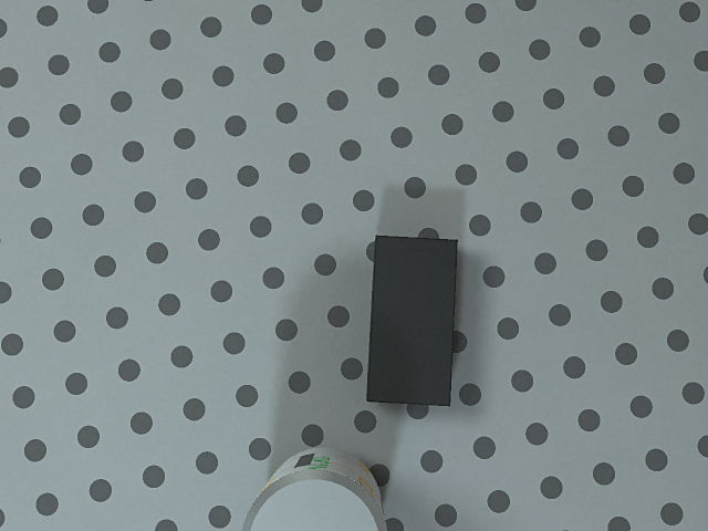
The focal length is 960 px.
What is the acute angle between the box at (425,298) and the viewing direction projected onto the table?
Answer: 3 degrees
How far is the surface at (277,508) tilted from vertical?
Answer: 90 degrees
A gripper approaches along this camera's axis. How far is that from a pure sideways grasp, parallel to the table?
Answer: 84 degrees
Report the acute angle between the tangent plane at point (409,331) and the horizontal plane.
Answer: 0 degrees
